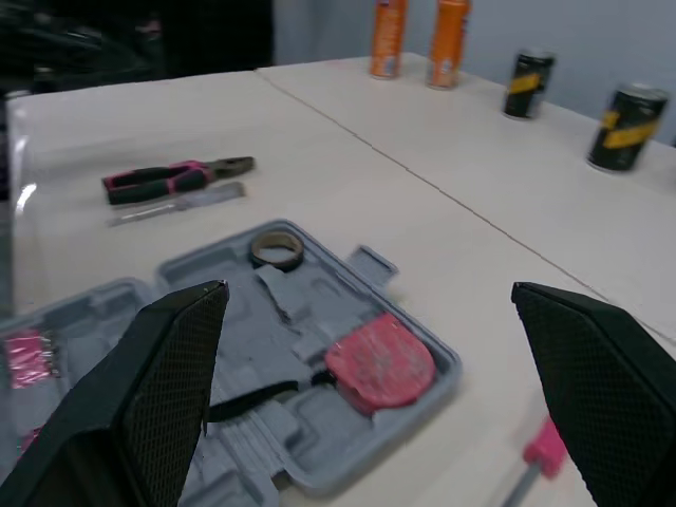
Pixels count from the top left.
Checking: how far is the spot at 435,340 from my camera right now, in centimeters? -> About 25.6 centimeters from the camera.
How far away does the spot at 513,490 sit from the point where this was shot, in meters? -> 0.198 meters from the camera.
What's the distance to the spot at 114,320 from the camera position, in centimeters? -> About 27.0 centimeters.
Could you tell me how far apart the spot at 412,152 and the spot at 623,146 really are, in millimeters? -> Around 240 millimeters, point to point.
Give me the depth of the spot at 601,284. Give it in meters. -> Depth: 0.325 meters.
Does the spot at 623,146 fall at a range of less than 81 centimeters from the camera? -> yes
